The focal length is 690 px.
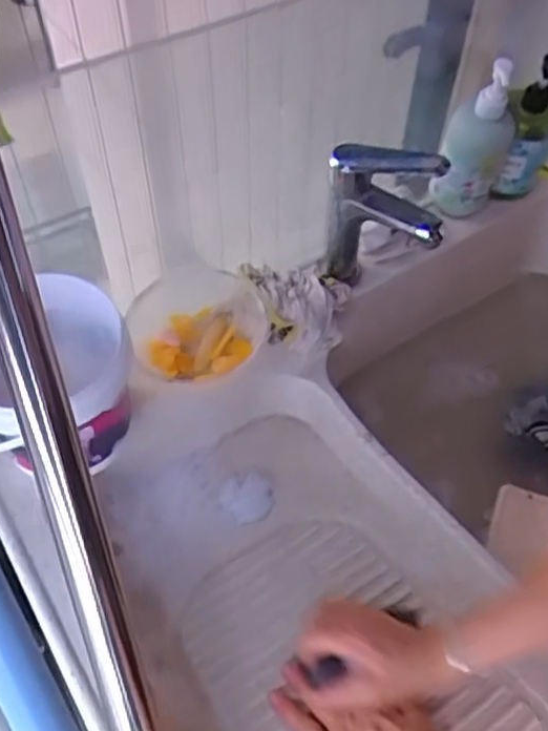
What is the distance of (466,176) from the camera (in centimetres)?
80.0

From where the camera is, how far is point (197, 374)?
0.696 meters

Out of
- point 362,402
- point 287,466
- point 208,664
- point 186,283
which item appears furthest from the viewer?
point 362,402

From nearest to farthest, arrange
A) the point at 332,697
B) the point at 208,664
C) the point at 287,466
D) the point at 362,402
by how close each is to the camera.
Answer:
1. the point at 332,697
2. the point at 208,664
3. the point at 287,466
4. the point at 362,402

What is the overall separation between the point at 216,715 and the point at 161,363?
1.061 feet

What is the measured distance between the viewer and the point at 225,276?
71.8 centimetres

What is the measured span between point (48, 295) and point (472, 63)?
0.758 m

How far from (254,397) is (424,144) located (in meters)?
0.488

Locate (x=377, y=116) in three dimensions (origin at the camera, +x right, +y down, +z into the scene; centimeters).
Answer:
(14.3, -34.5, 96.2)

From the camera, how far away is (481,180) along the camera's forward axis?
812 mm

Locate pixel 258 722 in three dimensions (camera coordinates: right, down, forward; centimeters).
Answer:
(-1.3, 30.1, 58.8)

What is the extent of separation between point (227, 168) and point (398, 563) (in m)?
0.548

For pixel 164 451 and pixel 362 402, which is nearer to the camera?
pixel 164 451

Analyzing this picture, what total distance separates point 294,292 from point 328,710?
1.301ft

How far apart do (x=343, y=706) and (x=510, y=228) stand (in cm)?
60.8

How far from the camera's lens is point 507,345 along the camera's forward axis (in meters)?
0.920

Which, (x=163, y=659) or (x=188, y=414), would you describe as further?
(x=188, y=414)

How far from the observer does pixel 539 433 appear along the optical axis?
83.8cm

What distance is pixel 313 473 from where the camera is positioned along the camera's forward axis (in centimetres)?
77.7

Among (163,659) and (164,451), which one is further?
(164,451)

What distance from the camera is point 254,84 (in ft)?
2.675

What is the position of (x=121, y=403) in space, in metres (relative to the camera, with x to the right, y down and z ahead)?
(-0.134, 0.034, 0.606)

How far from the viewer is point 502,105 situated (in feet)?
2.475
